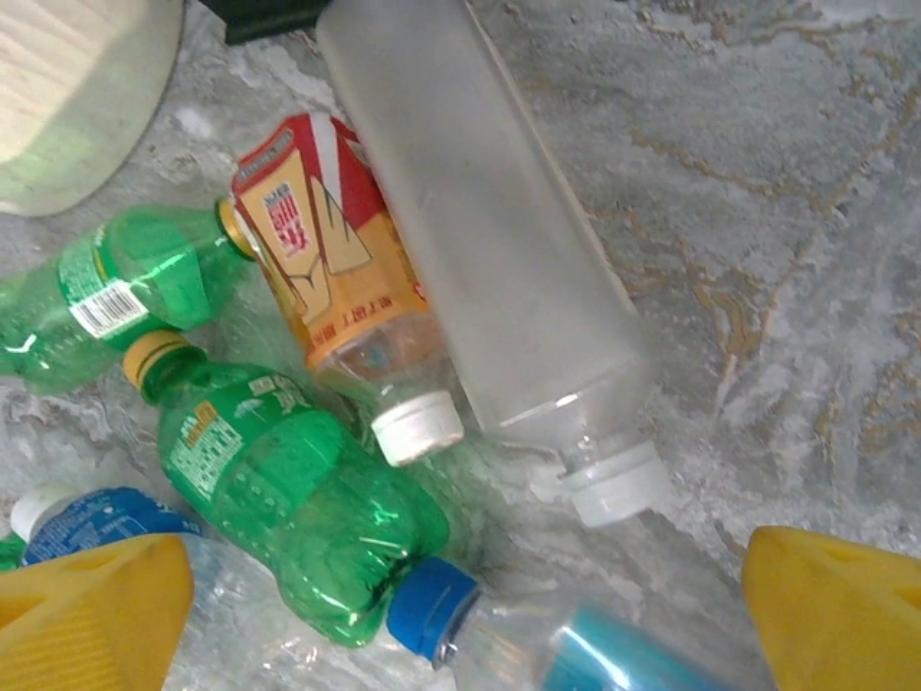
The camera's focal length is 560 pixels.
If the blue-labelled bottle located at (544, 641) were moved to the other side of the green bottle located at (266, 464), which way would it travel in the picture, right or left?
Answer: left
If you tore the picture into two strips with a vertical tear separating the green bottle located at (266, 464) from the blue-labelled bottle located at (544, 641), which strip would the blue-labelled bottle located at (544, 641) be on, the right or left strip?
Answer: right
